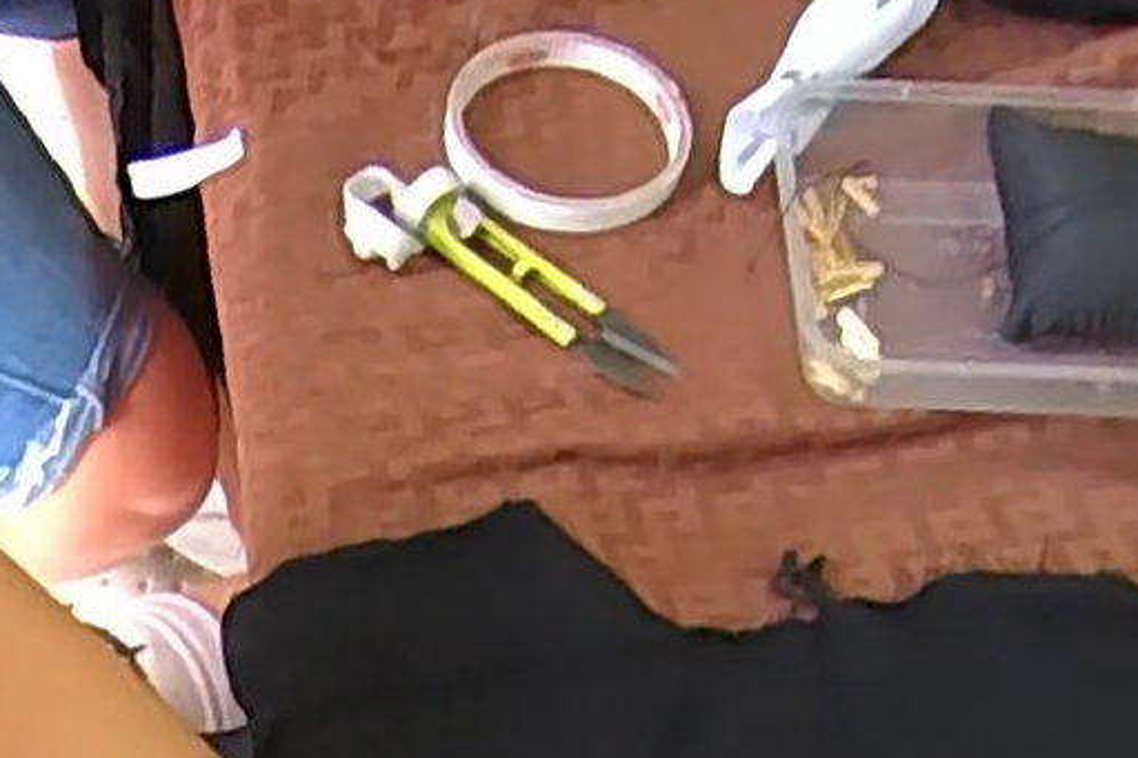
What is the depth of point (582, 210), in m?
0.535
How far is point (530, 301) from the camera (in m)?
0.498
